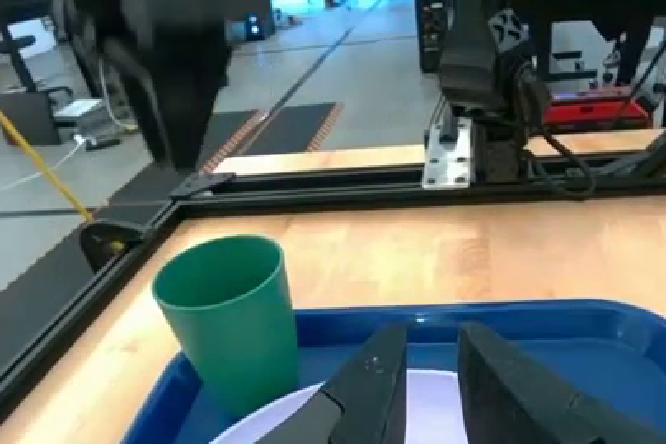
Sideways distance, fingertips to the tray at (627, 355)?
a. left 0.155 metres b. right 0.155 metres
b
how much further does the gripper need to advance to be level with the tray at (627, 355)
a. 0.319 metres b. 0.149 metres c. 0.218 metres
c
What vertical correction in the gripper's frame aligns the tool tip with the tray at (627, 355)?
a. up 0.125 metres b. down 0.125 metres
b
